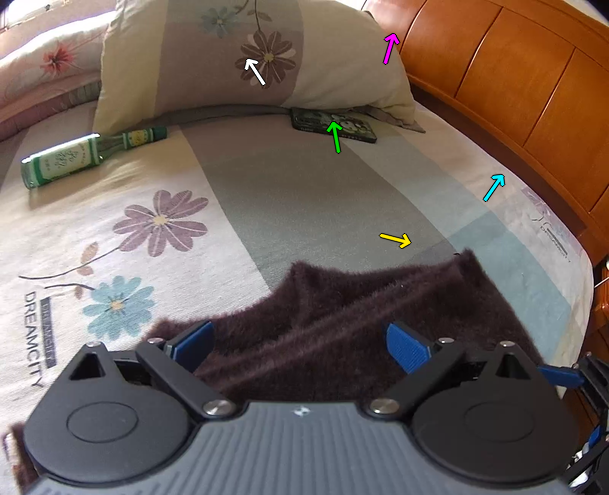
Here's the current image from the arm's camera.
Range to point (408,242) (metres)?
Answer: 0.327
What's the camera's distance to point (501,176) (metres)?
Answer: 0.542
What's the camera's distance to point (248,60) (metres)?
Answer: 0.379
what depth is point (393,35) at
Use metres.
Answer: 0.745
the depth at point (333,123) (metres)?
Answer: 0.480
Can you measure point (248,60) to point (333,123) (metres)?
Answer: 0.193
